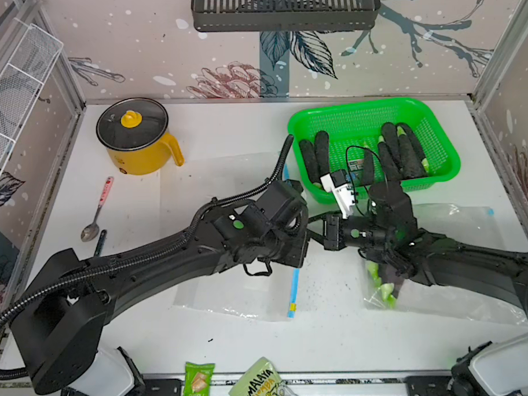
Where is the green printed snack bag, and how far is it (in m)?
(260, 388), 0.753 m
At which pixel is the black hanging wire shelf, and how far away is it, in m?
(254, 1), 1.083 m
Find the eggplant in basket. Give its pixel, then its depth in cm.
(415, 163), 101.4 cm
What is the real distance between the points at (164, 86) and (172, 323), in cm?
64.8
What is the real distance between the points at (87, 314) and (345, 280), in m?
0.604
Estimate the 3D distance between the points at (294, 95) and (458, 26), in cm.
47.6
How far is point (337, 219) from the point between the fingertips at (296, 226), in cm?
11.3
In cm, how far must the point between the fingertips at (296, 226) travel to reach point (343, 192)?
11.9
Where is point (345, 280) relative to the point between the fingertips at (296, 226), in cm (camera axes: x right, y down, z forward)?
10.9, 12.5, 4.9
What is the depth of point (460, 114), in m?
1.237
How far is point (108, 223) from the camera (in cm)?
98.8
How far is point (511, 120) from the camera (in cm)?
111.3
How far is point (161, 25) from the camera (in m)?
1.085
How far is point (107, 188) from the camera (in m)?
1.041
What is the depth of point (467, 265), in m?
0.571
